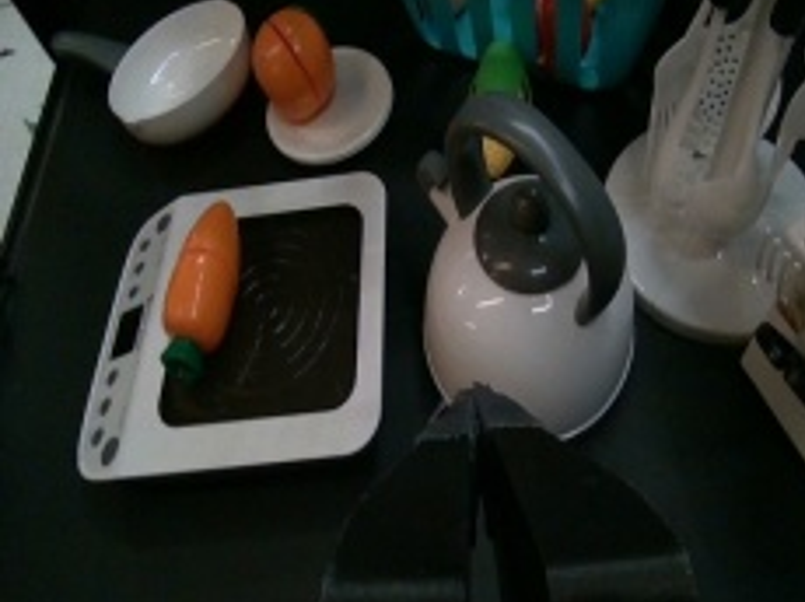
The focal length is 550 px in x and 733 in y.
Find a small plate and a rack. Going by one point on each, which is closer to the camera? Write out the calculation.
Small plate: at (362, 113), depth: about 41.2 cm
Rack: at (719, 148), depth: about 28.0 cm
Comparison: 28.0 < 41.2
Closer to the camera: rack
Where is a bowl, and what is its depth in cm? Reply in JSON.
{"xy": [176, 68], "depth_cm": 46.9}
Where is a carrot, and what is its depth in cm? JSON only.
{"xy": [204, 274], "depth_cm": 30.9}
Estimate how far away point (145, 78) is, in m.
0.460
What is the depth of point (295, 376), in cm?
30.3
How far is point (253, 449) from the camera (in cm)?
28.5
